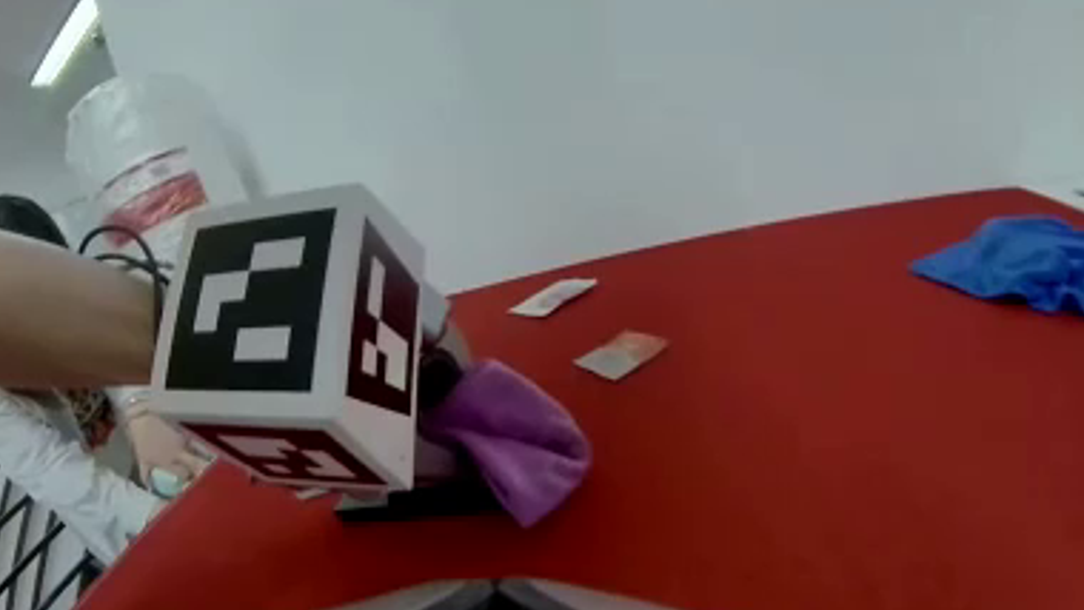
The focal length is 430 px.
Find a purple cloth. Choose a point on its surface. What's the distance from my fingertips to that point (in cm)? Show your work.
Where the fingertips would meet: pixel (461, 571), depth ≈ 10.7 cm
Purple cloth: pixel (514, 431), depth ≈ 25.1 cm
Forward = object depth − fingertip depth = 25.1 − 10.7 = 14.4 cm
Right of the fingertips ≈ 2.3 cm
Down from the fingertips ≈ -1.6 cm
Distance = √(forward² + right² + down²) = √(14.4² + 2.3² + (-1.6)²) = 14.7 cm
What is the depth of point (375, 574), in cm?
25.8
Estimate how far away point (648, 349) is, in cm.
38.8
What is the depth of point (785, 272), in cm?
42.8
